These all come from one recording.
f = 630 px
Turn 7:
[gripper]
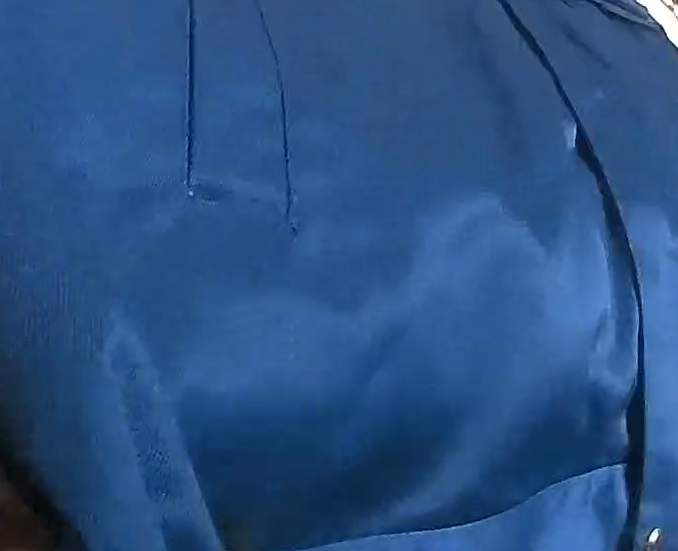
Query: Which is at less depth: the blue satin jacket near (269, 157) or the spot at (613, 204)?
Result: blue satin jacket near (269, 157)
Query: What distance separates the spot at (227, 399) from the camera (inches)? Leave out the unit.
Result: 4.7
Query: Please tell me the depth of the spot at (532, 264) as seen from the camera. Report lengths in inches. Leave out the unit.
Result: 7.5
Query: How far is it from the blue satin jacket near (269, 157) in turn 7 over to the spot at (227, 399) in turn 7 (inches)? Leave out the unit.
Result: 2.4
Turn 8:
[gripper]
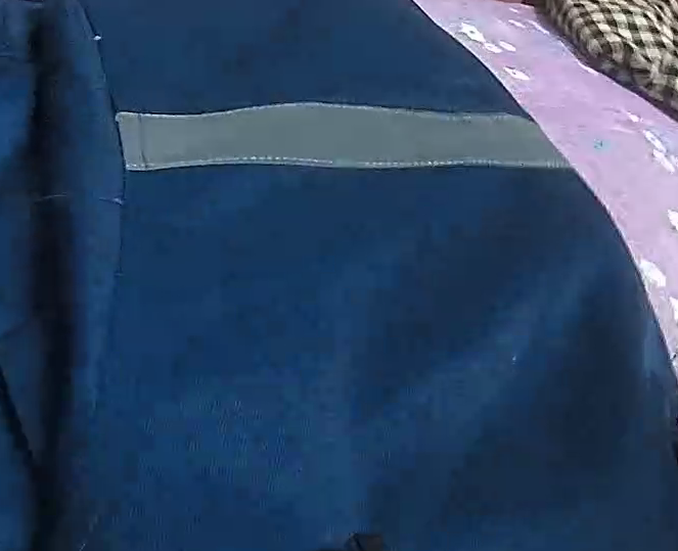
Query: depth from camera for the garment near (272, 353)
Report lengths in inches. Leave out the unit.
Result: 5.4
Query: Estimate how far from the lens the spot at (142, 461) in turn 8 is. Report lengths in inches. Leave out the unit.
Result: 4.4
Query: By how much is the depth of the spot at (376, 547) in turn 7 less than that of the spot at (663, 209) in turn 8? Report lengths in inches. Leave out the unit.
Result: 10.5
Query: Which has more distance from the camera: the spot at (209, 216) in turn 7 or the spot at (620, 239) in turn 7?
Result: spot at (620, 239) in turn 7
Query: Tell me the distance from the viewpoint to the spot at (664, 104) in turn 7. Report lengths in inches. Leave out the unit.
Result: 14.2
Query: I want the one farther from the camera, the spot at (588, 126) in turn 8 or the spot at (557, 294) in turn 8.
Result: spot at (588, 126) in turn 8
